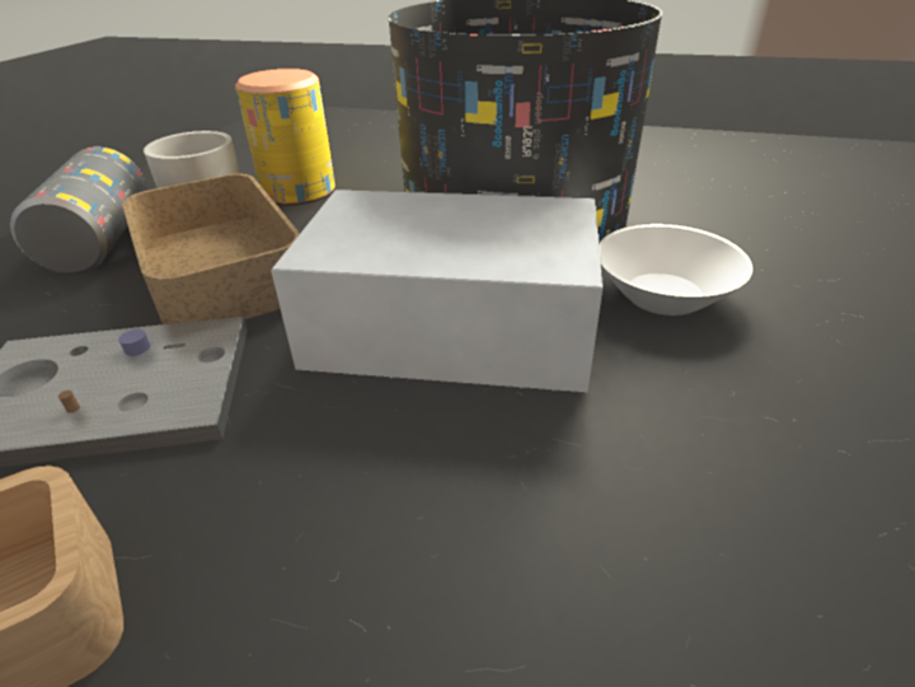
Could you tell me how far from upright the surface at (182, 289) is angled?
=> 0°
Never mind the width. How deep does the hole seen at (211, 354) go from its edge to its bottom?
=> 0.005 m
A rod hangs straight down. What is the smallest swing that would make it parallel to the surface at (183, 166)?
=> 0°
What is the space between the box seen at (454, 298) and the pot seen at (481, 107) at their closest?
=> 0.011 m
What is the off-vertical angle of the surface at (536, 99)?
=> 0°
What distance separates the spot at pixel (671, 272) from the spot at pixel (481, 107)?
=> 0.190 m
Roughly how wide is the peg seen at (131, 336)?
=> 0.016 m
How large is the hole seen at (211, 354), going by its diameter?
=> 0.016 m
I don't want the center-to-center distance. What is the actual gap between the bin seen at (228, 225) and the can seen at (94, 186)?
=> 0.008 m
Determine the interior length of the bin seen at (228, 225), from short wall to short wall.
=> 0.164 m
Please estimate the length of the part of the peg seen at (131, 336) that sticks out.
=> 0.010 m
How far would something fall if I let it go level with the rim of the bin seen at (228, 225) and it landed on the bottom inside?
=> 0.041 m
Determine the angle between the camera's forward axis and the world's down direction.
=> 53°
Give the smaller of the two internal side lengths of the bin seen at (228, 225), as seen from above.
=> 0.100 m
